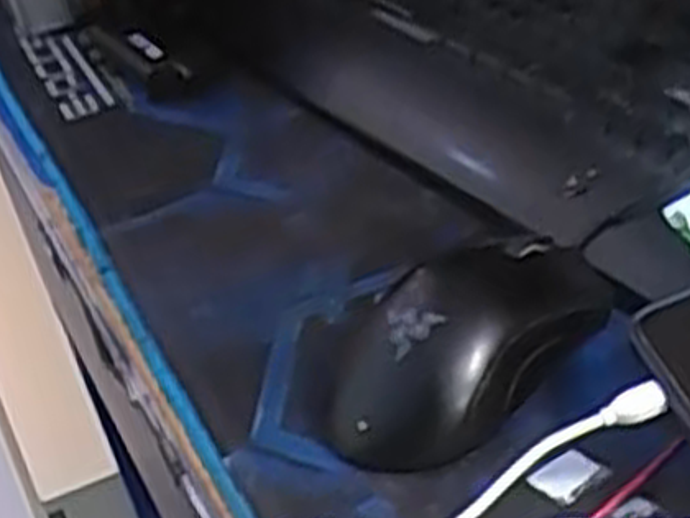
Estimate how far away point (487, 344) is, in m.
0.434
